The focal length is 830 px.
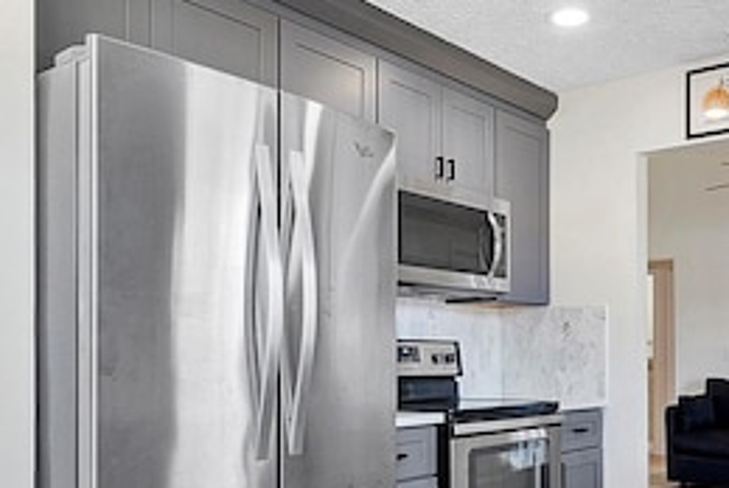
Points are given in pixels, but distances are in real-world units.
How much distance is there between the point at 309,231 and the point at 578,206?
2129mm

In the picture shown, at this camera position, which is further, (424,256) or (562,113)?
(562,113)

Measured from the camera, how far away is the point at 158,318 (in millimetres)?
2007

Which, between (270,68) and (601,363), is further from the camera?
(601,363)

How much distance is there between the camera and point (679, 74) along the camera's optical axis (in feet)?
12.2

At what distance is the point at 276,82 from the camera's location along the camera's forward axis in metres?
3.00

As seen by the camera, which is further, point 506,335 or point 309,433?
point 506,335

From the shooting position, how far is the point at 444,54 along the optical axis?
11.8ft

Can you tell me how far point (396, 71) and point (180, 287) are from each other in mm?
1735

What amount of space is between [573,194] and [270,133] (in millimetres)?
2243

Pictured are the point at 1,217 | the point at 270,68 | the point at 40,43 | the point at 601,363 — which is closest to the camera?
the point at 1,217

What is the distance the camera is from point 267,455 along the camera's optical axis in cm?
214

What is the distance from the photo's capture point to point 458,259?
345 centimetres

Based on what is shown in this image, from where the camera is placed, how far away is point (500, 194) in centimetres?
389

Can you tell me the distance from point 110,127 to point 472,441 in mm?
1743

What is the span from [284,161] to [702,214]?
650cm

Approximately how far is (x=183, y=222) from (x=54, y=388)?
48cm

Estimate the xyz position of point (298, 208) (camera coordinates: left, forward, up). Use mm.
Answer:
(158, 2293, 84)

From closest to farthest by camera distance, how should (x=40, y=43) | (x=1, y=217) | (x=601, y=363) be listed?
(x=1, y=217) < (x=40, y=43) < (x=601, y=363)

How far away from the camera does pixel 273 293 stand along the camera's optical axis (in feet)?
7.22

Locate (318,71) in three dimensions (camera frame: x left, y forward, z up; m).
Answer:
(0.14, 3.15, 0.61)

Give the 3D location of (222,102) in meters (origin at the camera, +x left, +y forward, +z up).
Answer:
(0.32, 2.16, 0.33)

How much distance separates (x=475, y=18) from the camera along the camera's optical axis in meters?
3.34
